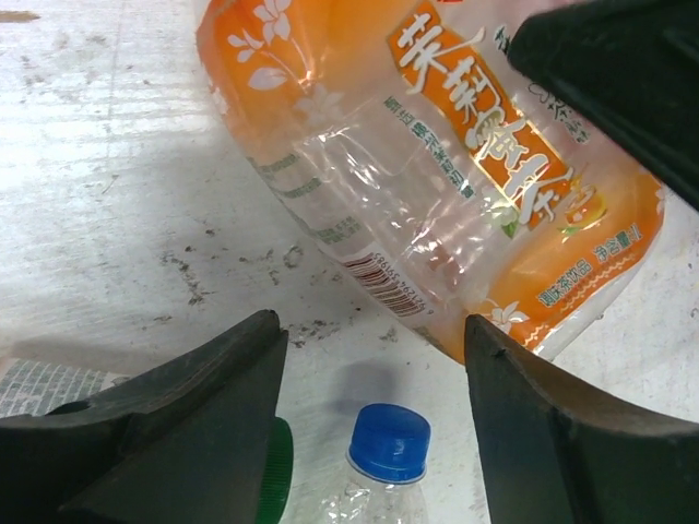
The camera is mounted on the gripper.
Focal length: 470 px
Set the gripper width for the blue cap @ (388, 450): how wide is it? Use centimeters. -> ~2.8 cm.
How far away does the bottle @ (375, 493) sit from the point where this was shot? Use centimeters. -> ~22.2 cm.
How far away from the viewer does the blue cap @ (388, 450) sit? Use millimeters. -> ~173 mm.
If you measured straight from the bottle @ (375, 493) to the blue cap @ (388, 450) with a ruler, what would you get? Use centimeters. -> ~6.4 cm.
